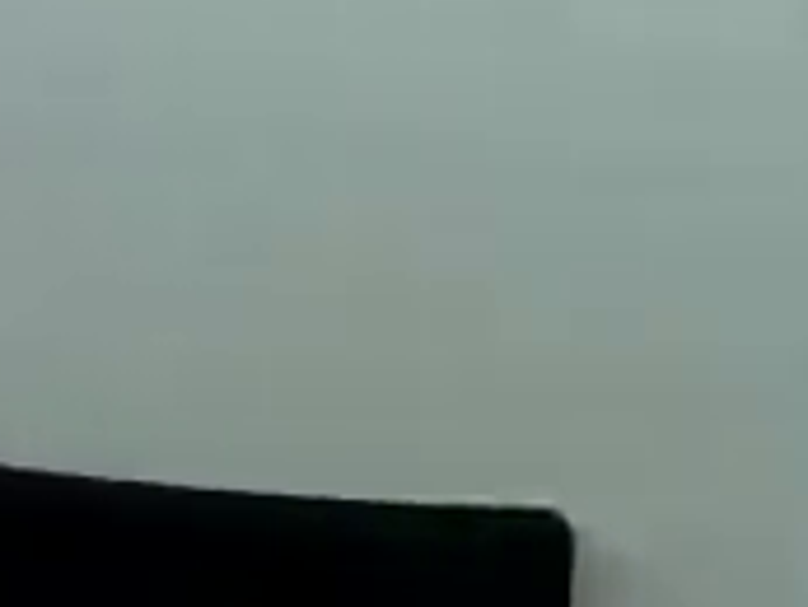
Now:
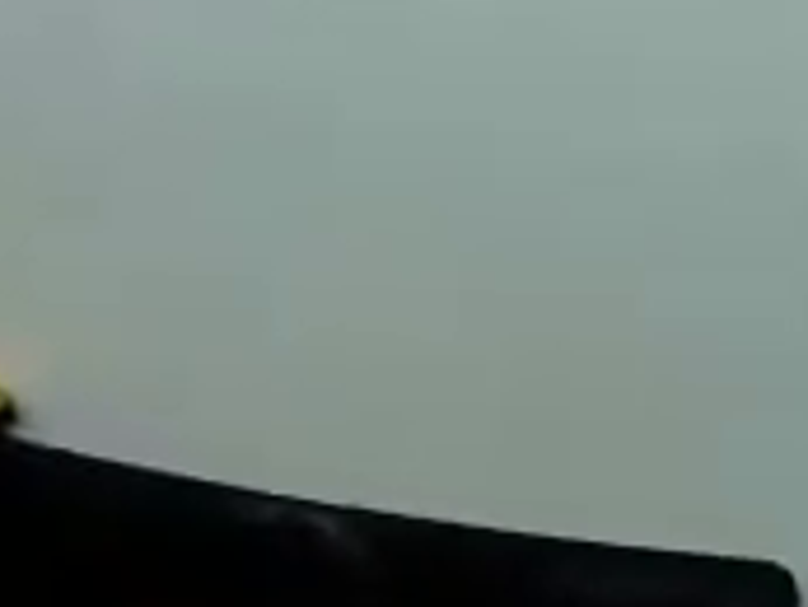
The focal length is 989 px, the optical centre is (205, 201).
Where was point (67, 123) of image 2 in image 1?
out of view
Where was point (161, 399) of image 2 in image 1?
[33, 399]
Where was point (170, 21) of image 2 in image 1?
[35, 36]
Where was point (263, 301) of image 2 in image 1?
[126, 297]
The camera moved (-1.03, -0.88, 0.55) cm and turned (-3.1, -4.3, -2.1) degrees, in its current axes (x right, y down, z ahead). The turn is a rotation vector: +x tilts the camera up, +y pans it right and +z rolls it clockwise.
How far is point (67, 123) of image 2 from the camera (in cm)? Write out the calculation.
Match in image 1: out of view, so can't triangulate
Depth by eye ~ 17.9 cm
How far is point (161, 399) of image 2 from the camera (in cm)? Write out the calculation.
Match in image 1: (33, 399)
Lens distortion: small
With the camera's turn undone = (33, 399) rotated by (3.1, 4.3, 2.1) degrees = (104, 337)
Shift in y = 337 - 399 = -62 px
Pixels from centre = 337 - 201 = 136 px
Depth = (focal length * move down - pixels from centre * move ahead) / shift = (989 * (-0.88) - 136 * 0.55) / (-62) = (-870.32 - 74.8) / (-62) = -945.12 / (-62) = 15.2 cm
